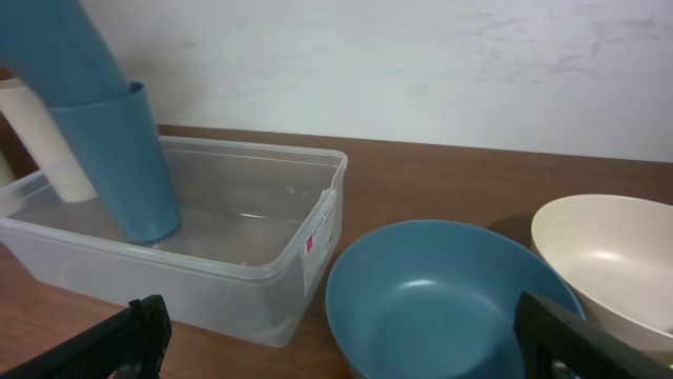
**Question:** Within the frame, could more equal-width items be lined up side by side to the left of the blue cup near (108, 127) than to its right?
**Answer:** no

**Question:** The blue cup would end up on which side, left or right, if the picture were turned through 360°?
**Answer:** left

